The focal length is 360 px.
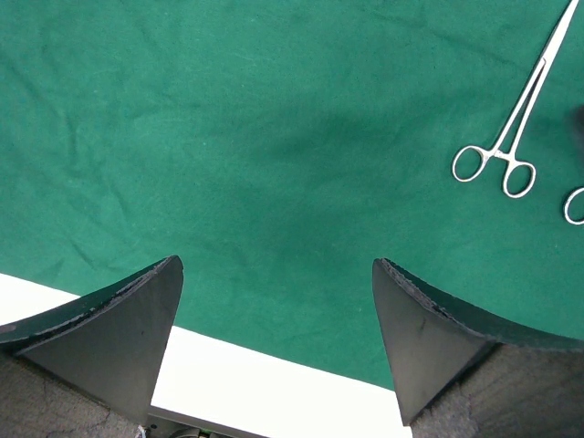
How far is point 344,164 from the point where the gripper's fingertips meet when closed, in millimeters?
149

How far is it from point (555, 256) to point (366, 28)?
24.1 cm

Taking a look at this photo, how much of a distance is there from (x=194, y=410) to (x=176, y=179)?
0.234 meters

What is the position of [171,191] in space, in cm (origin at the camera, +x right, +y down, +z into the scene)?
(-9.4, -2.5, 28.4)

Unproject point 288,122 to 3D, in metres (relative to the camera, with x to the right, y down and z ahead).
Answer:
(-0.001, -0.075, 0.267)

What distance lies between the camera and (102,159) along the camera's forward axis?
0.909 ft

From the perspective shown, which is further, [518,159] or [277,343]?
[277,343]

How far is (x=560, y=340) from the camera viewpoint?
66mm

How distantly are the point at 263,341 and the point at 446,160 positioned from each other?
8.68 inches

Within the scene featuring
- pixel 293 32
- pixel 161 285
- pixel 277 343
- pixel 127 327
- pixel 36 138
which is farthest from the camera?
pixel 277 343

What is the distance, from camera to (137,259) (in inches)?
11.94

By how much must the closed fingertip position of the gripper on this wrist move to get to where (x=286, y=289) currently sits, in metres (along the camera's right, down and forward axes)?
(0.002, 0.040, 0.162)

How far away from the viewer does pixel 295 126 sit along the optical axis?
26.7 cm

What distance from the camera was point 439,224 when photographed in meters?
0.290

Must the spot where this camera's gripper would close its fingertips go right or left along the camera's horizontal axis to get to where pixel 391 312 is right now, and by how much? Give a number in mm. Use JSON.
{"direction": "right", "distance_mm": 40}

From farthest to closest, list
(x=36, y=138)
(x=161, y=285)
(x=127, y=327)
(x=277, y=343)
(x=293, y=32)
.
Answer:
(x=277, y=343) > (x=36, y=138) > (x=293, y=32) > (x=161, y=285) > (x=127, y=327)

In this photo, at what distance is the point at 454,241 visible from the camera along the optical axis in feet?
0.968

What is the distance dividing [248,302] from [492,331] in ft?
0.847

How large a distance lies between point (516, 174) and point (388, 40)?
14.3 cm

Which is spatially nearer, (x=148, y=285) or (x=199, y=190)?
(x=148, y=285)

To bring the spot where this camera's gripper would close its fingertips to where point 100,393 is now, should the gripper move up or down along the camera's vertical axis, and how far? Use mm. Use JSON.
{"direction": "down", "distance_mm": 24}

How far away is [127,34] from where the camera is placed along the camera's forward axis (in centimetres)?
24.9

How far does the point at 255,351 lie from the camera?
1.093ft

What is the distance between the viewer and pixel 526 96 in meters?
0.258

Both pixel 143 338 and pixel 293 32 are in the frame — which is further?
pixel 293 32

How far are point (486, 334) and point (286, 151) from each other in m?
0.219

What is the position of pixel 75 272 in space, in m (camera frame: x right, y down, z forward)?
(-0.186, 0.043, 0.308)
